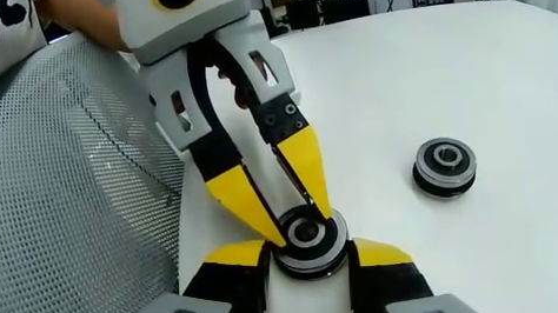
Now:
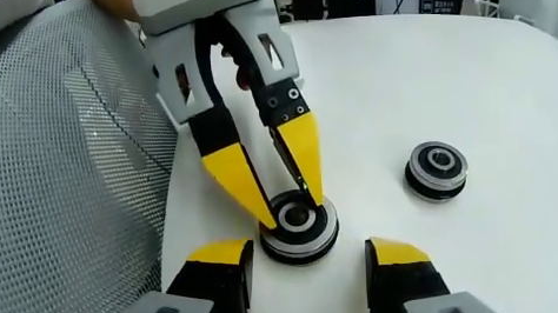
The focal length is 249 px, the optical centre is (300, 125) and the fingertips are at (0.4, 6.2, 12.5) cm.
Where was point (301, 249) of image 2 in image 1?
[313, 264]
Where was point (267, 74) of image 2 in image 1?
[262, 92]
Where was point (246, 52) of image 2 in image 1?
[239, 71]
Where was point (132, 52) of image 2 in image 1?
[131, 82]
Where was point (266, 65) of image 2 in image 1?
[260, 82]
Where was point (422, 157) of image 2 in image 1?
[427, 155]
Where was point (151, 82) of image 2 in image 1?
[151, 111]
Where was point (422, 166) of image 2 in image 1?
[428, 165]
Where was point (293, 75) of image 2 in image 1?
[289, 90]
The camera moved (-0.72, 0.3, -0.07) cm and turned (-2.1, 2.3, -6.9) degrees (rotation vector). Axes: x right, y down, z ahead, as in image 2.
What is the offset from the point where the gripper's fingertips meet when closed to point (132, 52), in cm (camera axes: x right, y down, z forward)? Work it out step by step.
Same point in image 1: (131, 82)
Lens distortion: too large to triangulate
Estimated depth ≈ 22.8 cm
Right of the camera ≈ -19.2 cm
Down from the camera ≈ -8.3 cm
From the fingertips = (right, down, depth) − fingertips = (-19.2, -8.3, 22.8) − (0.4, 6.2, 12.5) = (-19.6, -14.5, 10.3) cm
Between the fingers? no
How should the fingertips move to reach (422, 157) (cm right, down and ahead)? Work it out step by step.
Same point in image 1: (427, 155)
Lens distortion: large, but it mostly cancels out here
With the camera's turn undone = (427, 155) rotated by (2.1, -2.3, 6.9) degrees = (410, 159)
Disparity in x = 410 − 422 = -12 px
Pixels from centre = 410 − 300 = 110 px
Depth = (focal length × move right − pixels from centre × move ahead) ÷ disparity = (249 × (-0.72) − 110 × (-0.07)) ÷ (-12) = (-179.28 − (-7.7)) ÷ (-12) = -171.58 ÷ (-12) = 14.3 cm
Right of the camera ≈ 7.7 cm
Down from the camera ≈ 2.0 cm
From the fingertips = (right, down, depth) − fingertips = (7.7, 2.0, 14.3) − (0.4, 6.2, 12.5) = (7.3, -4.2, 1.8) cm
Between the fingers? no
